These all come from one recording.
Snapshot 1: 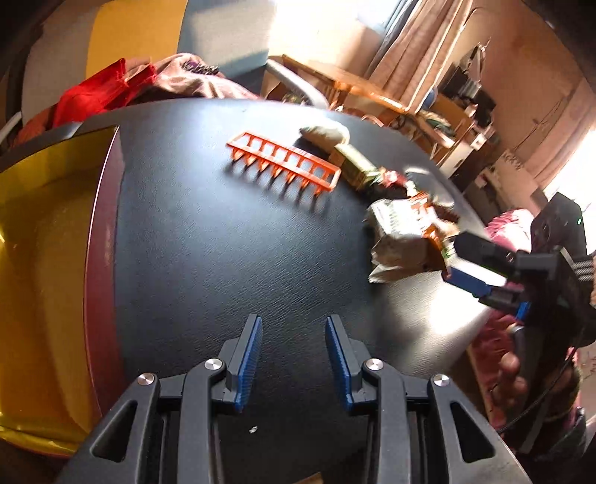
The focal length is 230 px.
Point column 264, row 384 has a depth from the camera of 14 centimeters.
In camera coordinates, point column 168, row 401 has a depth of 6 centimeters.
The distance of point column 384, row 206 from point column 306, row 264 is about 11 centimeters.
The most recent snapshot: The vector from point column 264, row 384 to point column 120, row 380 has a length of 10 centimeters.
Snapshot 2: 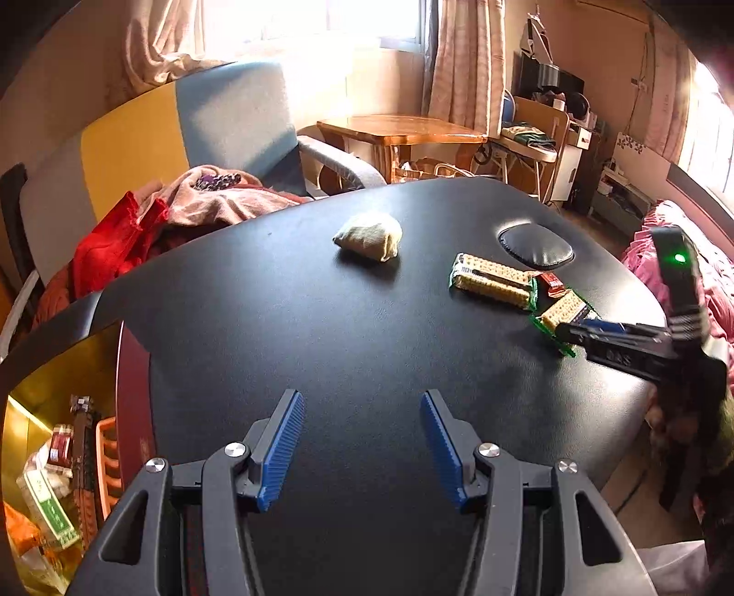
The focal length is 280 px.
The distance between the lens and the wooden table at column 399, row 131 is 79 centimeters.
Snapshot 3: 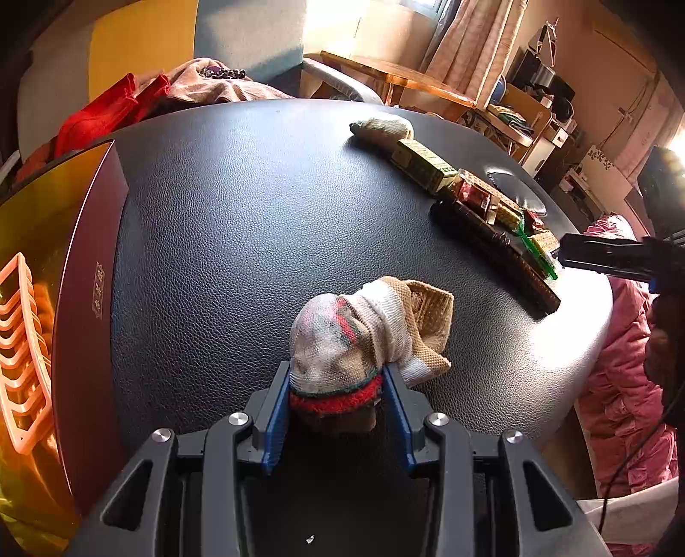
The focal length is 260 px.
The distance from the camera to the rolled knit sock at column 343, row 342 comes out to 10 centimeters.
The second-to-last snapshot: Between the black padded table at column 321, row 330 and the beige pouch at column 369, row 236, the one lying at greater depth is the beige pouch.
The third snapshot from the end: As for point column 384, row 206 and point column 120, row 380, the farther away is point column 384, row 206.
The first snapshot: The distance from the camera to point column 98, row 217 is 11 centimeters.
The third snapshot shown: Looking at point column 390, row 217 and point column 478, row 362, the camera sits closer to point column 478, row 362.
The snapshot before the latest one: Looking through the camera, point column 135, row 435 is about 15 centimeters away.
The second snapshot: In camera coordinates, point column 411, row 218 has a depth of 41 centimeters.
